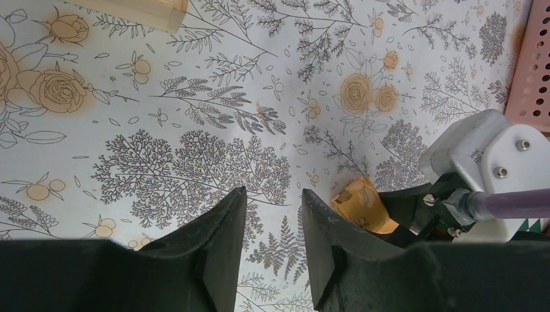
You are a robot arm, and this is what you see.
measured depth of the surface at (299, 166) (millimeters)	262
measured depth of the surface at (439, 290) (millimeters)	30
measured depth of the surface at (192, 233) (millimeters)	85
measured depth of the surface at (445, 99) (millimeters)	334
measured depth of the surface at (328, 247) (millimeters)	74
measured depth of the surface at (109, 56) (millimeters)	183
